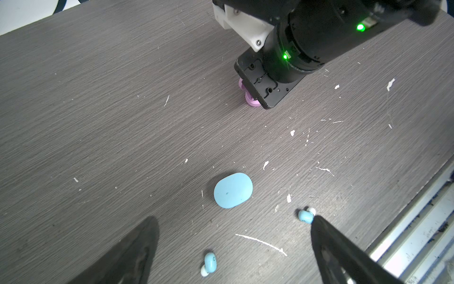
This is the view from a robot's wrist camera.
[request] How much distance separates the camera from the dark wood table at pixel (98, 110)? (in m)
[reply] 0.294 meters.
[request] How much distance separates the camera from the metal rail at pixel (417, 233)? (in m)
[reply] 0.241 meters.
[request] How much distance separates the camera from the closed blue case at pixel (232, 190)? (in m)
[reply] 0.228 meters.
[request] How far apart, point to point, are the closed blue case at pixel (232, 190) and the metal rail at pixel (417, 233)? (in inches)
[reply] 11.4 inches.
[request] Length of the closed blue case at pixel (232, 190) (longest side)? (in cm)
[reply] 5.9 centimeters.
